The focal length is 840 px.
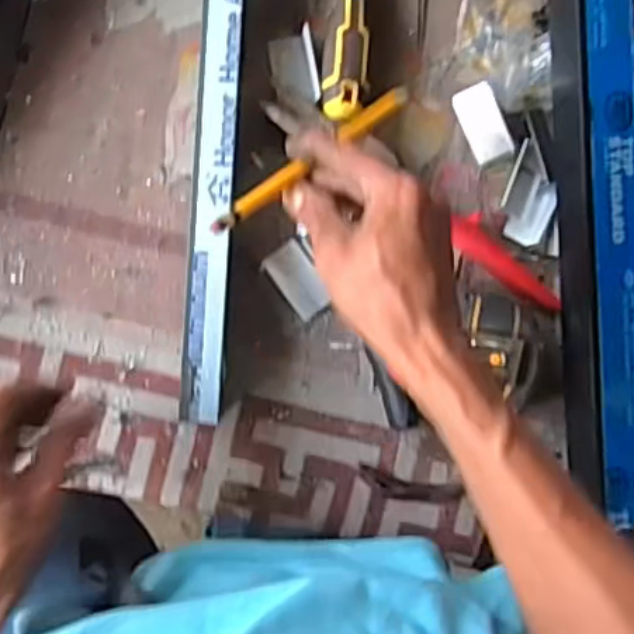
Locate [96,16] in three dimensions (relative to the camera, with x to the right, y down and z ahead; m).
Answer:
(-0.145, -0.198, 0.537)

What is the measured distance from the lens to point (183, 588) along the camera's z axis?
1.468ft

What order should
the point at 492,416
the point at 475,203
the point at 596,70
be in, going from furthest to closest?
the point at 475,203 → the point at 596,70 → the point at 492,416

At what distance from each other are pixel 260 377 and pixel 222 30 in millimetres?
222

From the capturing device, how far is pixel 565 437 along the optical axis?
561 millimetres

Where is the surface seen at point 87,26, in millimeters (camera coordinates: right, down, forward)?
(-150, -191, 536)

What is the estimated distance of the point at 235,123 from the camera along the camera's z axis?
1.674ft

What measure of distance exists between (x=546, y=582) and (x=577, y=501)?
0.126 ft

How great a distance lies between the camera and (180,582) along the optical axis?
1.473 ft

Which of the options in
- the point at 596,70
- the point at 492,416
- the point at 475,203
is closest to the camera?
the point at 492,416

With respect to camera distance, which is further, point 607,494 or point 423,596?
point 607,494

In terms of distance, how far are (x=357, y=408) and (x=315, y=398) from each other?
0.029 metres

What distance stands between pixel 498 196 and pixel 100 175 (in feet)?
0.866

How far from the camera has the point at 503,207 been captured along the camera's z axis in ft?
1.863

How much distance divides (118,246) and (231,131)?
10.7 centimetres

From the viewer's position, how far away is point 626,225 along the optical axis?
534 mm

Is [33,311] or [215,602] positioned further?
[33,311]

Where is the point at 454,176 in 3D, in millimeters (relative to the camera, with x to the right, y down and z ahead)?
(93, -95, 567)

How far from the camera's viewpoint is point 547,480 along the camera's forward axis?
38.4 cm

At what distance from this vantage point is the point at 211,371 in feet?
1.679

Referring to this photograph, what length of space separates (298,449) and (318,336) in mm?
75

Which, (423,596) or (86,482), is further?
(86,482)

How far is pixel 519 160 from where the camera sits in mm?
556
